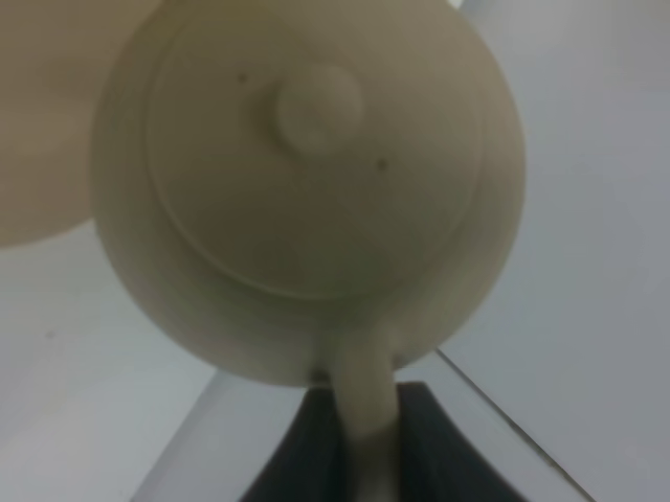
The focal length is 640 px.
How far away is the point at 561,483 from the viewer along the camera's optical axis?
0.48 m

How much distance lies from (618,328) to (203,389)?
1.185 feet

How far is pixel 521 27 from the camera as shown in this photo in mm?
429

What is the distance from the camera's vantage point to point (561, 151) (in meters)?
0.42

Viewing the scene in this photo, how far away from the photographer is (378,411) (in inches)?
4.04

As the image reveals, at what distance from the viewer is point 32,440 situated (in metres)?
0.39

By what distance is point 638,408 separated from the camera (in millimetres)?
436

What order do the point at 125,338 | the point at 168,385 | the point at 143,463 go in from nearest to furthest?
the point at 125,338 < the point at 168,385 < the point at 143,463

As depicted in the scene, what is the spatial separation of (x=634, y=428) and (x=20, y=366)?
0.39 metres

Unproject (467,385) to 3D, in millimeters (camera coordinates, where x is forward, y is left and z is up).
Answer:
(489, -99, -102)

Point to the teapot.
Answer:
(303, 188)

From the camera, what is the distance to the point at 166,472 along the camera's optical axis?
66.1 cm

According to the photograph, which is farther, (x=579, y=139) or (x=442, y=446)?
(x=579, y=139)

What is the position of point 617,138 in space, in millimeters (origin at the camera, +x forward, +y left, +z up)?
(406, -176, 72)

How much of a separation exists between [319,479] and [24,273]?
228 millimetres

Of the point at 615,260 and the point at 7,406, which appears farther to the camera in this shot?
the point at 615,260

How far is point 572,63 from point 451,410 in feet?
0.88

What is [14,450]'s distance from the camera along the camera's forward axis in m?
0.38
